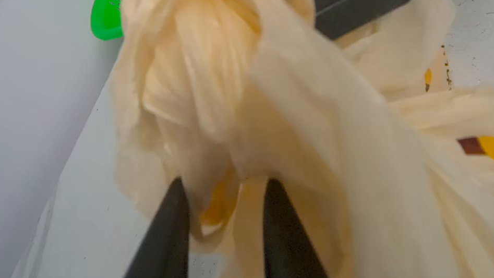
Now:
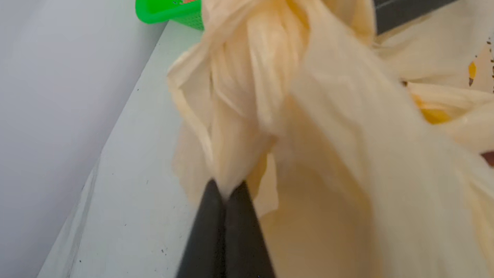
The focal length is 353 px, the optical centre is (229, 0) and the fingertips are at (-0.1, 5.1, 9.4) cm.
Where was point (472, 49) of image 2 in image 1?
[425, 57]
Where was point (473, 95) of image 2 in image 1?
[432, 97]
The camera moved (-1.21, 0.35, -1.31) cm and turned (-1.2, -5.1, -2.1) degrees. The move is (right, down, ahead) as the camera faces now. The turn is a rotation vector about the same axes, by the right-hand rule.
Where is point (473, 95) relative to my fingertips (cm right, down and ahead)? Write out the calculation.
In image 1: (432, 97)
Lens distortion: small
Without the rotation = (432, 97) rotated by (1.2, 5.1, 2.1) degrees = (471, 103)
Disparity in y = 103 - 95 = 8 px, too small to triangulate
Depth ≈ 12.0 cm
Right of the camera ≈ 8.4 cm
Down from the camera ≈ 3.0 cm
From the fingertips = (right, down, depth) - fingertips = (8.4, 3.0, 12.0) - (-0.1, 5.1, 9.4) = (8.5, -2.1, 2.6) cm
Would closing now pinch that exact spot? no
